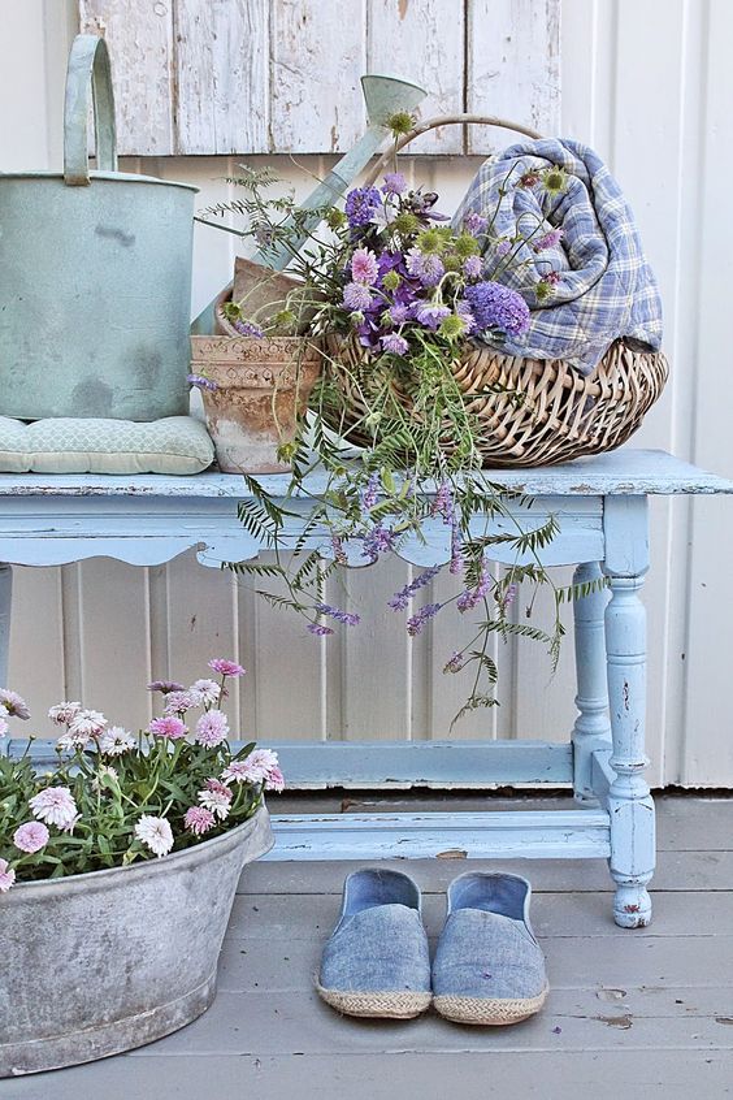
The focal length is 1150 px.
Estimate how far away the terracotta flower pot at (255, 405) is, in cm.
144.9
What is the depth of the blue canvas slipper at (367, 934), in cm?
138.0
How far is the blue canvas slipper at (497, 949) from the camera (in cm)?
136.7
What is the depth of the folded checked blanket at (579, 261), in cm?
147.5
